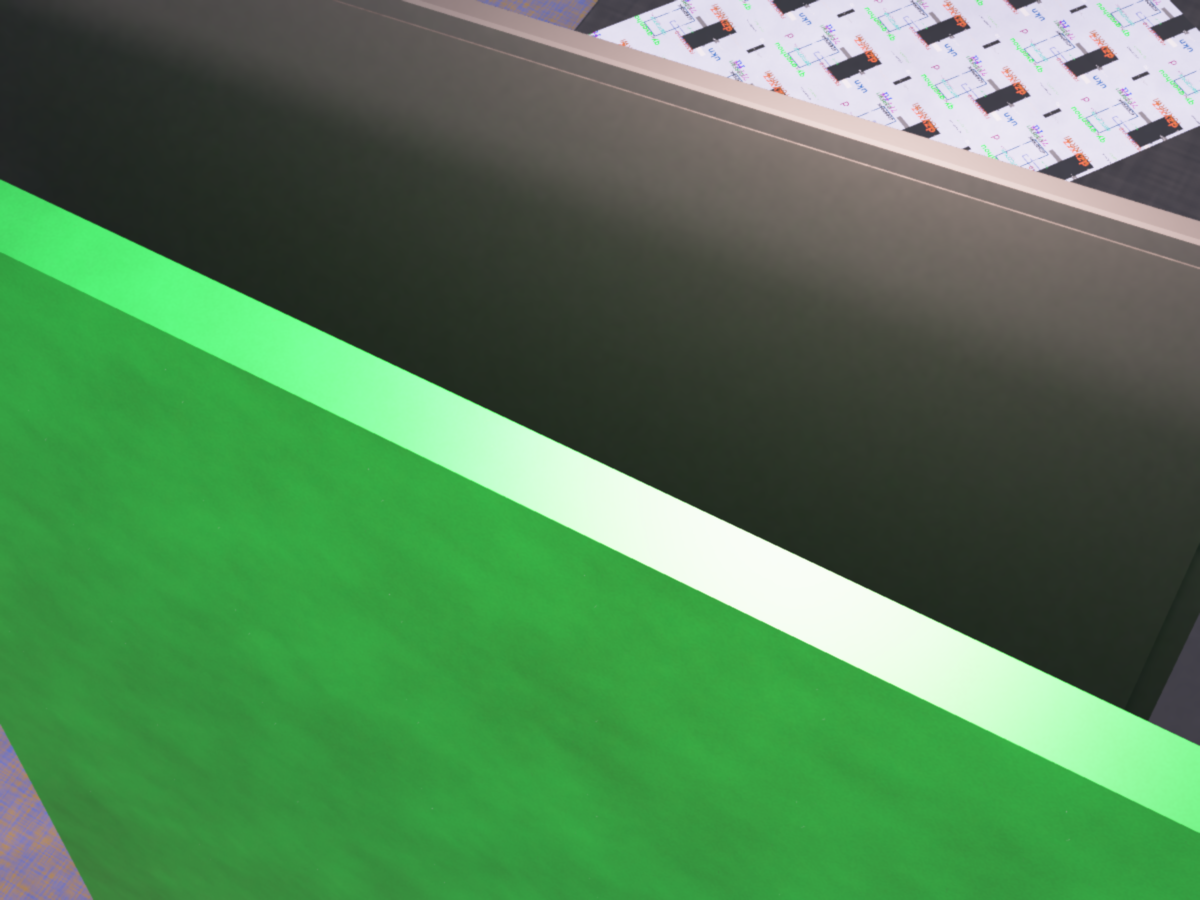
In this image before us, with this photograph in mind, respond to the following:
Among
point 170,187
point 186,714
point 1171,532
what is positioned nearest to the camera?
point 1171,532

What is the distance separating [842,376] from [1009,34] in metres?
0.556

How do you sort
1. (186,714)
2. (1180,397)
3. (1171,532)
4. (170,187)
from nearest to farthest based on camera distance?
(1180,397)
(1171,532)
(170,187)
(186,714)

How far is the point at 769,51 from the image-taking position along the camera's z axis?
113.1 cm

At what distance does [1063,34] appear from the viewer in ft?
3.732

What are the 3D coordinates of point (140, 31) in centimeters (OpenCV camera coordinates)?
(-14.2, -13.0, 64.8)

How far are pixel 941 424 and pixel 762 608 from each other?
0.548 ft

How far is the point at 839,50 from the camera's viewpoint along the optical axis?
1.131m

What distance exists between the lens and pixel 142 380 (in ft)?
1.869

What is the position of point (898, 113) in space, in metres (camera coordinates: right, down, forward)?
(0.158, -0.178, 1.105)

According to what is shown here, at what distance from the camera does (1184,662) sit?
917 mm

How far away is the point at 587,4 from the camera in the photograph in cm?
237.8

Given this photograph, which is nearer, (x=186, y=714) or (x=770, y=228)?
(x=770, y=228)

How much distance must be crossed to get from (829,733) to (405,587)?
133mm

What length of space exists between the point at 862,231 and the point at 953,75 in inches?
22.25

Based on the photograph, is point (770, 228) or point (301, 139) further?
point (301, 139)

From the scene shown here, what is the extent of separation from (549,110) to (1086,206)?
155 millimetres

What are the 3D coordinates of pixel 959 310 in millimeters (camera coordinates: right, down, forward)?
(102, -40, 595)

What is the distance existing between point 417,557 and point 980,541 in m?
0.209

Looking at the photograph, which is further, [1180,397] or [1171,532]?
[1171,532]

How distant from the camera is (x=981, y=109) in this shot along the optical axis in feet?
3.631

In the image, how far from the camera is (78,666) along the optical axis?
79.4 centimetres

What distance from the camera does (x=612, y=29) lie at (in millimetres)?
1140
